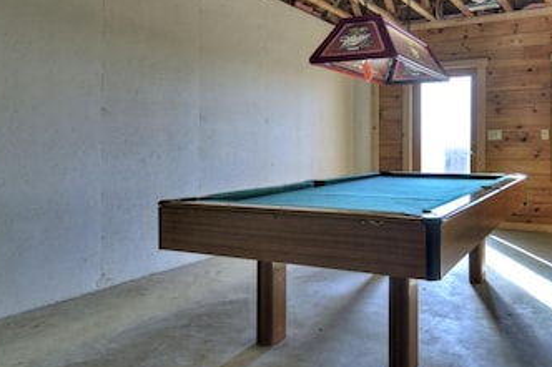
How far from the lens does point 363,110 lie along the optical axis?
690 centimetres

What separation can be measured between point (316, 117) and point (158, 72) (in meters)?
2.49

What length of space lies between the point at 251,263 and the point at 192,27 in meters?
2.35

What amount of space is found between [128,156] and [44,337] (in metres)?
1.52

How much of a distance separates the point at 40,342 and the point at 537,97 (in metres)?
5.46

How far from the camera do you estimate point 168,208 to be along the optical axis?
2.37 meters

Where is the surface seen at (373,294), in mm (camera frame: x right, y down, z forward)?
(771, 847, 3483)

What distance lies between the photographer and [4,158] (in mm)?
3474

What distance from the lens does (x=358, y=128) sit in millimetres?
6949

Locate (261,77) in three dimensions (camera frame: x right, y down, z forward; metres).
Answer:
(-0.13, -1.26, 5.31)

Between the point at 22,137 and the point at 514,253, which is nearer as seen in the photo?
the point at 22,137

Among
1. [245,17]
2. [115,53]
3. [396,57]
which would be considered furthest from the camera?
[245,17]

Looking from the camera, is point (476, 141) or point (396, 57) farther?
point (476, 141)

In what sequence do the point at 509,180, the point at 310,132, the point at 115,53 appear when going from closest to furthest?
the point at 509,180 < the point at 115,53 < the point at 310,132

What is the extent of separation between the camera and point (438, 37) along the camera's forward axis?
5978 millimetres

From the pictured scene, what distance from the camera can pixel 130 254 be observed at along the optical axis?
4239mm

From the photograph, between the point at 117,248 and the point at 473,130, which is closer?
the point at 117,248

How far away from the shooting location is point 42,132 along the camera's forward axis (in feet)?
11.9

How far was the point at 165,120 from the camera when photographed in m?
4.39

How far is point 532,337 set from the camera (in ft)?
8.22

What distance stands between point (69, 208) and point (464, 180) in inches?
122

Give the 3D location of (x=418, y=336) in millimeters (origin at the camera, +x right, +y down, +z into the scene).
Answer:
(820, 863, 2539)

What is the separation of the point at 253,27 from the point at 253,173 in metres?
1.66
